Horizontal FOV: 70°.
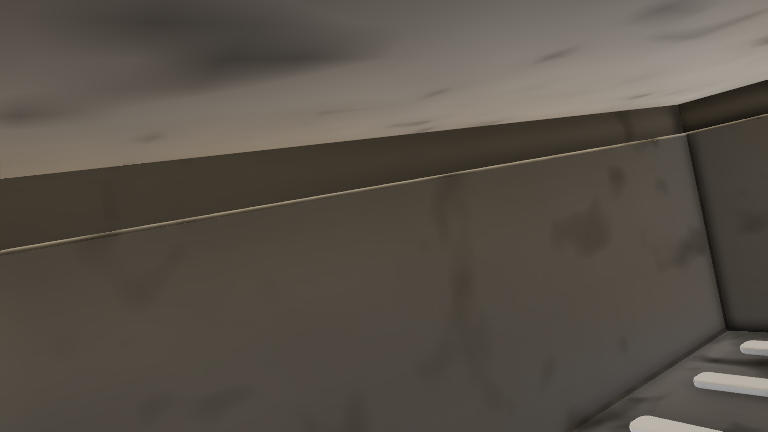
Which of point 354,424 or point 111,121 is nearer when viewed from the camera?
point 111,121

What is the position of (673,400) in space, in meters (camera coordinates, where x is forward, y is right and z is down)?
(0.183, 0.096, 0.061)

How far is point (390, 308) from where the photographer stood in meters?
0.144

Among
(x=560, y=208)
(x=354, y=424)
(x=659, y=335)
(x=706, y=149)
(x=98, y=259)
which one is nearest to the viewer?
(x=98, y=259)

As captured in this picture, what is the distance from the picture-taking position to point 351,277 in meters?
0.138

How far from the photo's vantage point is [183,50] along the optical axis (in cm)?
5.9

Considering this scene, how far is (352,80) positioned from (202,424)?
0.078 meters

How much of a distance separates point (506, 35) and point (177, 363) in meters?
0.089

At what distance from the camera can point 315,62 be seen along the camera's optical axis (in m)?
0.073

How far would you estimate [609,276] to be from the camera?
0.198 meters

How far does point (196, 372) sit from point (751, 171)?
22.3 cm

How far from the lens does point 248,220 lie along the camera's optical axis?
125mm

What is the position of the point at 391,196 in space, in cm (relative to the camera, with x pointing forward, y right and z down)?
(14.8, 0.2, -0.5)

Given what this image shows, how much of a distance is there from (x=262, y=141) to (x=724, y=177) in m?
0.202

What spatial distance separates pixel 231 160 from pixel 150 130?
43 millimetres

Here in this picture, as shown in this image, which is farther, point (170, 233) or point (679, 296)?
point (679, 296)

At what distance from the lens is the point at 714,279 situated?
0.789 ft

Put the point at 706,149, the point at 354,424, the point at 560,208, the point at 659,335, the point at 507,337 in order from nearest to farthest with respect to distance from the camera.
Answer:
the point at 354,424 < the point at 507,337 < the point at 560,208 < the point at 659,335 < the point at 706,149

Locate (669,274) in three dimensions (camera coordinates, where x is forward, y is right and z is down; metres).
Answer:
(0.221, 0.114, 0.023)

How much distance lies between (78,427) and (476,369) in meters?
0.100

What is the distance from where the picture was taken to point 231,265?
12.2 centimetres

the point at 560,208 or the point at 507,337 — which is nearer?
the point at 507,337

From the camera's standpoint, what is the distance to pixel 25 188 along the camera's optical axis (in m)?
0.111
